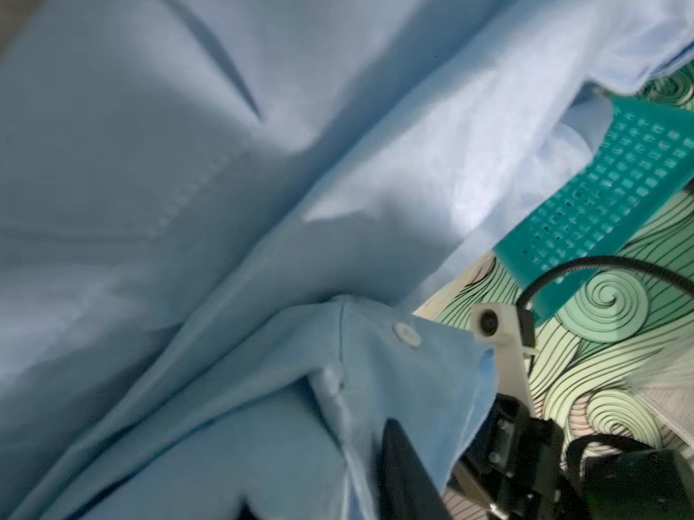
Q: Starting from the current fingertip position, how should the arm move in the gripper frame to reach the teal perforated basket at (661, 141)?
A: 306 millimeters to the right, 18 millimeters up and 263 millimeters forward from the fingertips.
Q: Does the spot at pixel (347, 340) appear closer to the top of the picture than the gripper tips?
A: Yes.
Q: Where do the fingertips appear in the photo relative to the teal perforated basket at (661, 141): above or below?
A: In the photo, the fingertips are below the teal perforated basket at (661, 141).
